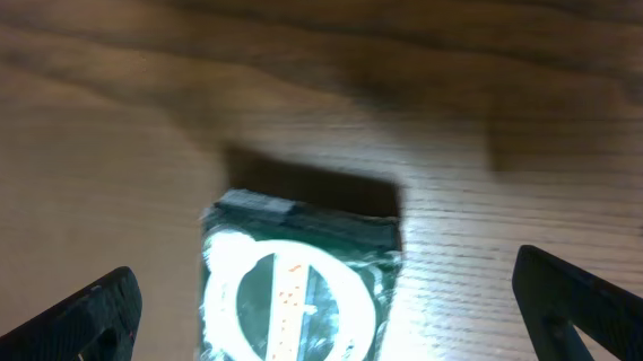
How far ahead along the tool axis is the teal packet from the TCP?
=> 0.6 inches
